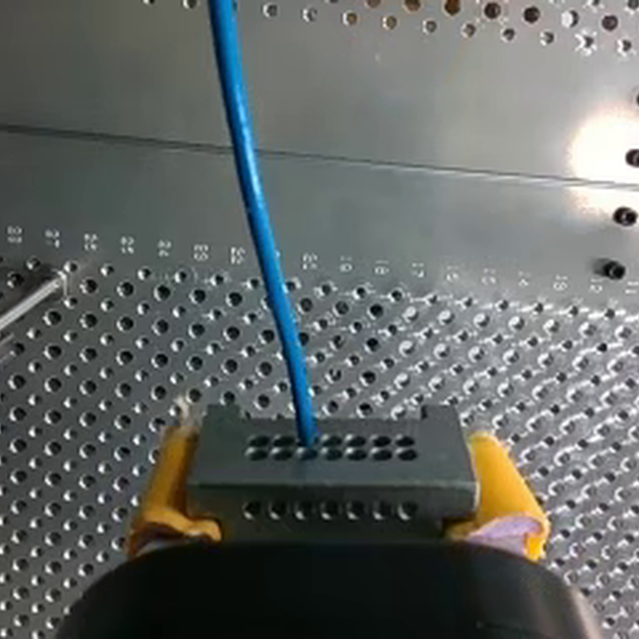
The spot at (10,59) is 0 inches above the table.
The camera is 17 inches above the table.
